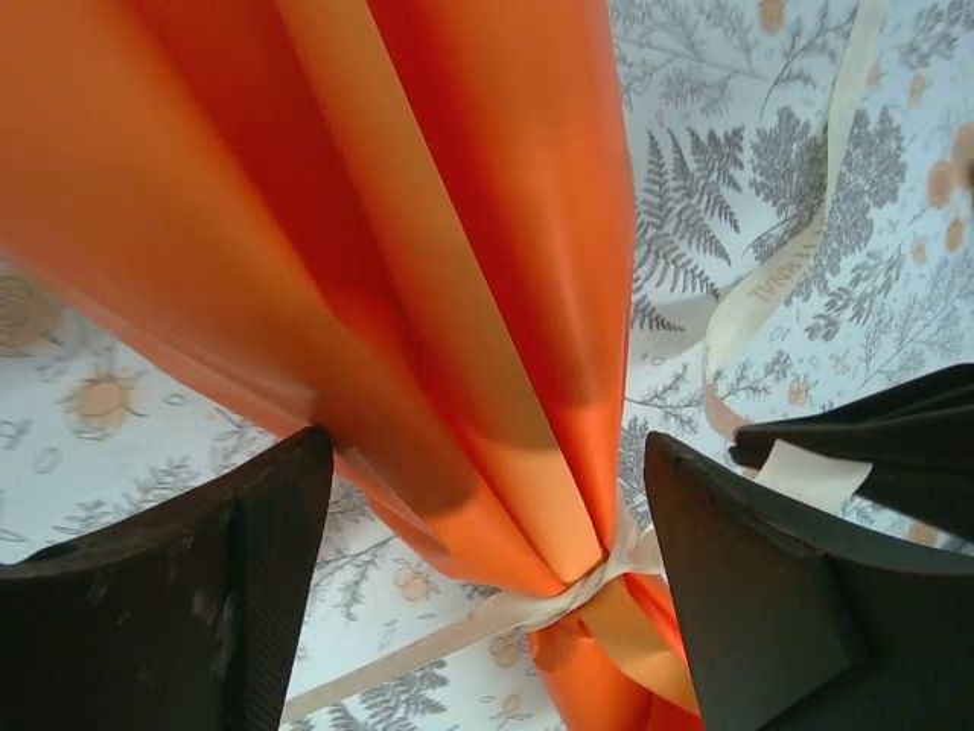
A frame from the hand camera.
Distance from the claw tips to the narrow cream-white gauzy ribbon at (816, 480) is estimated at 0.09 metres.
